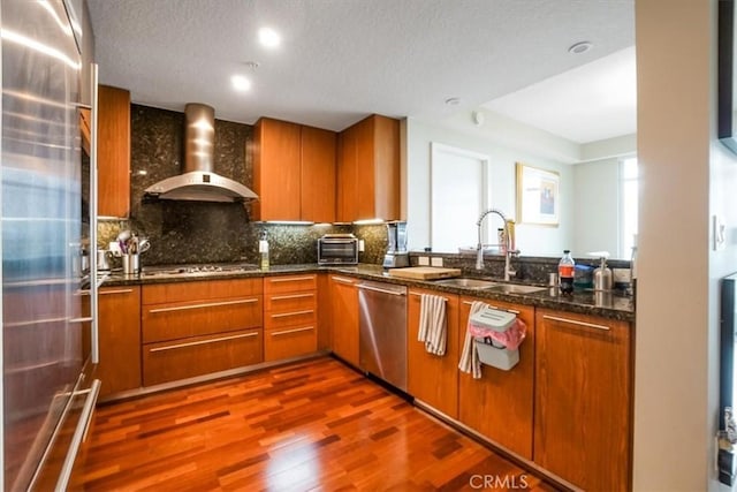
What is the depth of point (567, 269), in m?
1.82
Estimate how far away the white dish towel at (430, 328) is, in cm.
212.9
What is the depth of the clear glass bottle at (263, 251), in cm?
329.1
